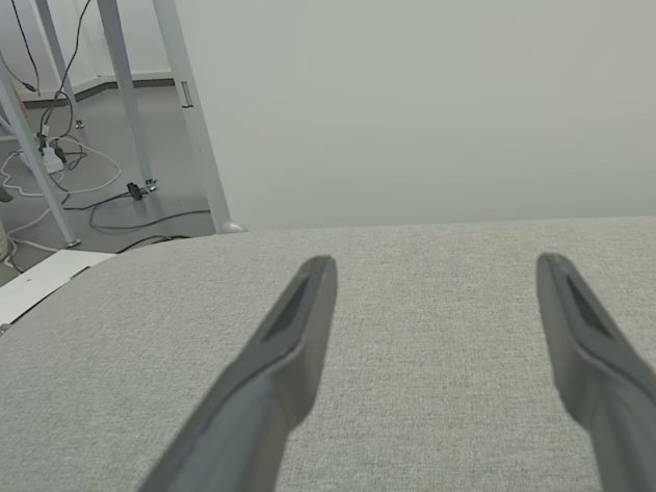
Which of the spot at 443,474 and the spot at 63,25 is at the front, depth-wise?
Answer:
The spot at 443,474
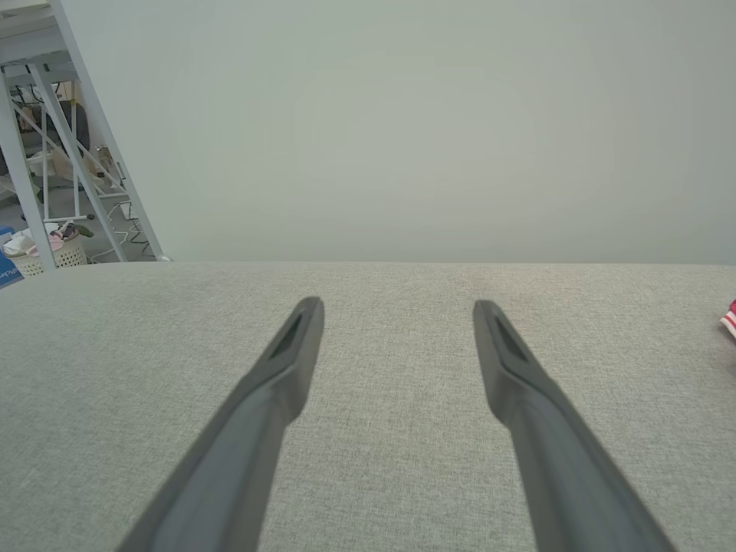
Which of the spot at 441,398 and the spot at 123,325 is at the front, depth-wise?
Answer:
The spot at 441,398
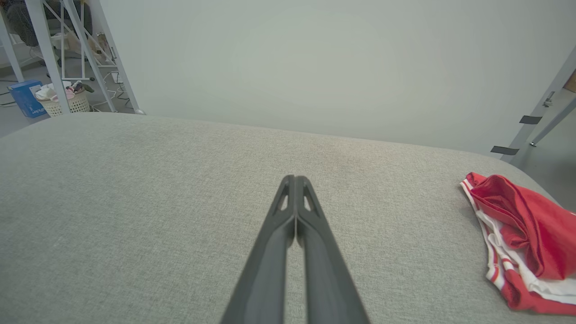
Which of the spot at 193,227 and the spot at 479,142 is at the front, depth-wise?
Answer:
The spot at 193,227
